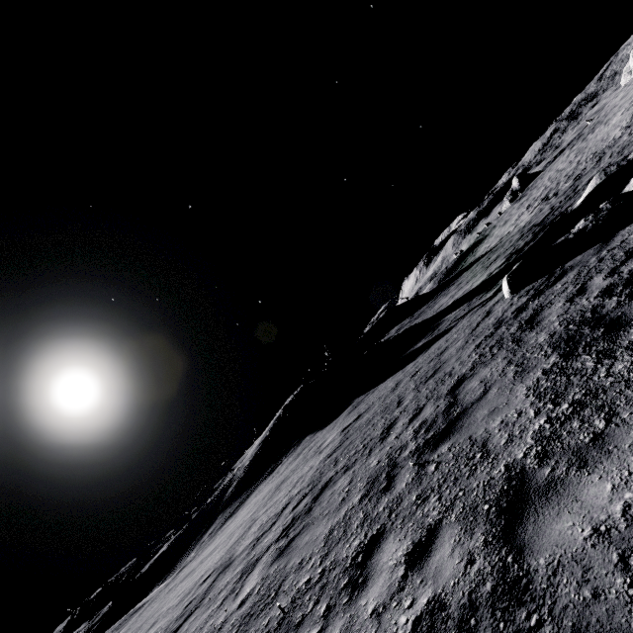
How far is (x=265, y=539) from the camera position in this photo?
26.8ft

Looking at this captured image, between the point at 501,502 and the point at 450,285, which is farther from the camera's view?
the point at 450,285

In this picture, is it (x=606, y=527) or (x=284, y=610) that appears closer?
(x=606, y=527)

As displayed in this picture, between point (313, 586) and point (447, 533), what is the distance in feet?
7.93

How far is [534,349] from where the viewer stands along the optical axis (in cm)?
565

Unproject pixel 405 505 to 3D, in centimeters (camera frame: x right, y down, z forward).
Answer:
(126, 270, 452)

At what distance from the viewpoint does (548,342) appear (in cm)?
548

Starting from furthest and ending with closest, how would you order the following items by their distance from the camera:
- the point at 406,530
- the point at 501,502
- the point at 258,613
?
the point at 258,613 > the point at 406,530 > the point at 501,502

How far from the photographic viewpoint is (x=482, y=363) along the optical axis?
7047mm

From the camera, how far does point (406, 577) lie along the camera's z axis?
3.34 metres

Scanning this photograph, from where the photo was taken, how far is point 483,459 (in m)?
4.05

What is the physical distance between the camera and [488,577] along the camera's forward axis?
263cm

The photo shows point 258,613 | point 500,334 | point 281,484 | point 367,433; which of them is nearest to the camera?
point 258,613

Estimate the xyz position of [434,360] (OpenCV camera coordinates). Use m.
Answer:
(4.05, 1.51, 10.85)

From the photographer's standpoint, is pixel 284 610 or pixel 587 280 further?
pixel 587 280

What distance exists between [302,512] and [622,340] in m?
7.15

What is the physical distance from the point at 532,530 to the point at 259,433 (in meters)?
51.2

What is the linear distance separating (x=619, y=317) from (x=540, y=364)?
3.86 feet

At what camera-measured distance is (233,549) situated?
9961 mm

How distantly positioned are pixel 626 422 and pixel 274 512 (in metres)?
9.54

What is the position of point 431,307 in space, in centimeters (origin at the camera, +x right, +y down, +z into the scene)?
(1204, -98, 3306)

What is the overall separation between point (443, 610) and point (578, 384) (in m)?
2.97

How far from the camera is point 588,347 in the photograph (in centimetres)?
441
